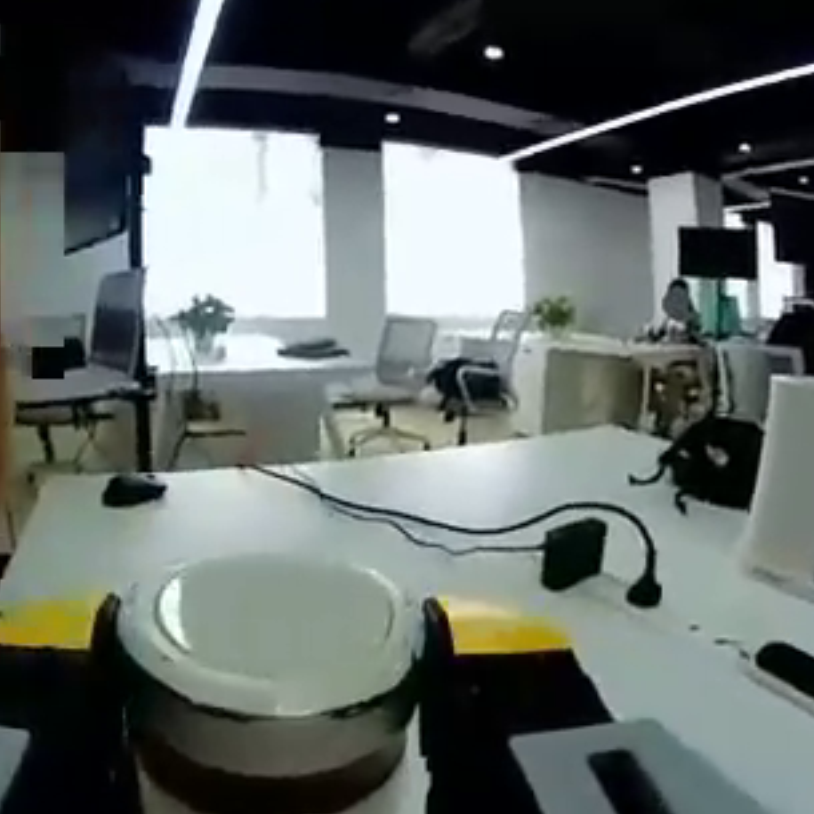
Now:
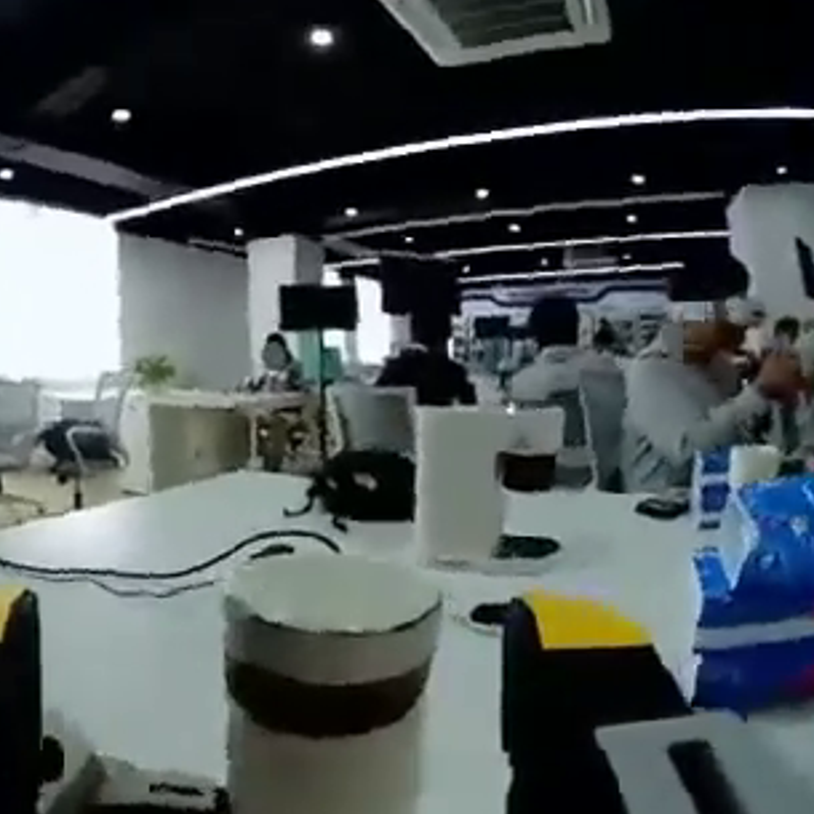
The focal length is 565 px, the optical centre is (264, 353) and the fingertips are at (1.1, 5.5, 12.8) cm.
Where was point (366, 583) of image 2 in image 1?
[321, 625]
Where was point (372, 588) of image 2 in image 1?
[331, 634]
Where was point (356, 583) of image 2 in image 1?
[305, 622]
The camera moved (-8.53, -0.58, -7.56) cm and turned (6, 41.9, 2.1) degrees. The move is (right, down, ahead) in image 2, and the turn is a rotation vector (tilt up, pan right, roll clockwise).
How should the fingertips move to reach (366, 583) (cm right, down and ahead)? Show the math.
Match in image 1: (321, 625)
Lens distortion: large, but it has little effect on this depth
Without the rotation = (321, 625) rotated by (-6, -41.9, -2.1) degrees = (-145, 786)
Shift in x = -145 − 366 = -511 px
Pixels from centre = -145 − 264 = -409 px
Depth = (focal length × move right − pixels from centre × move ahead) / shift = (565 × (-8.53) − (-409) × (-7.56)) / (-511) = (-4819.45 − 3092.04) / (-511) = -7911.49 / (-511) = 15.5 cm
Right of the camera ≈ 3.0 cm
Down from the camera ≈ 6.8 cm
From the fingertips = (right, down, depth) − fingertips = (3.0, 6.8, 15.5) − (1.1, 5.5, 12.8) = (1.9, 1.3, 2.7) cm
Would closing now pinch that exact spot? no
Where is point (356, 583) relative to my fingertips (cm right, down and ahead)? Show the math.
Match in image 1: (305, 622)
Lens distortion: large, but it has little effect on this depth
Without the rotation = (305, 622) rotated by (-6, -41.9, -2.1) degrees = (-172, 792)
Shift in x = -172 − 356 = -528 px
Pixels from centre = -172 − 264 = -436 px
Depth = (focal length × move right − pixels from centre × move ahead) / shift = (565 × (-8.53) − (-436) × (-7.56)) / (-528) = (-4819.45 − 3296.16) / (-528) = -8115.61 / (-528) = 15.4 cm
Right of the camera ≈ 2.7 cm
Down from the camera ≈ 6.7 cm
From the fingertips = (right, down, depth) − fingertips = (2.7, 6.7, 15.4) − (1.1, 5.5, 12.8) = (1.6, 1.2, 2.6) cm
Would closing now pinch that exact spot? no
